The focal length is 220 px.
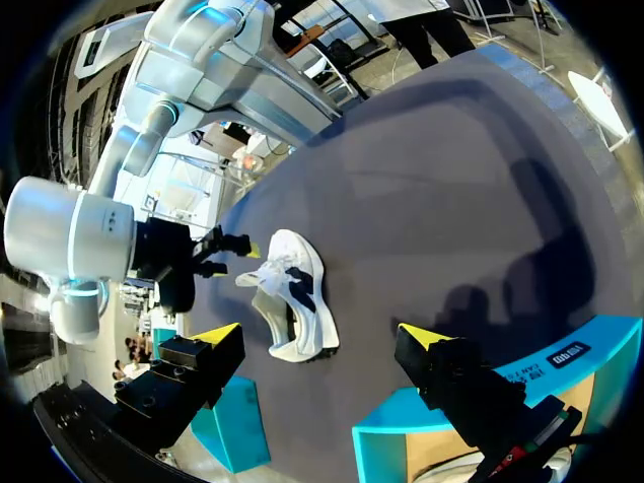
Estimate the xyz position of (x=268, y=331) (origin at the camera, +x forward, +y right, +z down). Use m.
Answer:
(0.503, -0.138, 0.229)

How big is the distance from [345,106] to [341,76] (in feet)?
1.055

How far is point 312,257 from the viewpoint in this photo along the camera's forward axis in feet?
1.439

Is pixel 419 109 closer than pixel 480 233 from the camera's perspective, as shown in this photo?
No

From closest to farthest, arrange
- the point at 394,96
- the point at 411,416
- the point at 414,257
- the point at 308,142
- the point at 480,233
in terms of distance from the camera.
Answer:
the point at 411,416
the point at 480,233
the point at 414,257
the point at 394,96
the point at 308,142

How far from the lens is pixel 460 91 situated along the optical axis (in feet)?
1.009

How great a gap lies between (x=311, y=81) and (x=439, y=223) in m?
0.910

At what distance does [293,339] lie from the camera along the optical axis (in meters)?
0.380

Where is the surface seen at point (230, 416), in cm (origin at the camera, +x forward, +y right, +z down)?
(38.3, -24.0, 45.7)

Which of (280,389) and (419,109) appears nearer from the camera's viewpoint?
(419,109)

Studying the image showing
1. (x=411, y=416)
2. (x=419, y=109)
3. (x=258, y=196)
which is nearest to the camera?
(x=411, y=416)

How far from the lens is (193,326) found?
88.0cm

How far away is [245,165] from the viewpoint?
92.16 inches

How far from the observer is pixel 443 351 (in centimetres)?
6.9

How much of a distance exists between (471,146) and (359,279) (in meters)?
0.324

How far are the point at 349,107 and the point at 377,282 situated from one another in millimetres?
1856

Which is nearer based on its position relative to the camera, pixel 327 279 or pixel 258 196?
pixel 327 279

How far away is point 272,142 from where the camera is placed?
7.197ft

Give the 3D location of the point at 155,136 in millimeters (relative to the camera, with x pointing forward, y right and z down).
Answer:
(436, -493, -316)

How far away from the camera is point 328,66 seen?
1648 millimetres

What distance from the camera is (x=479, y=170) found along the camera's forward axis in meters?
0.274

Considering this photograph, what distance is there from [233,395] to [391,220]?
57.4 cm

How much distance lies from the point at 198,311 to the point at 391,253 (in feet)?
3.039
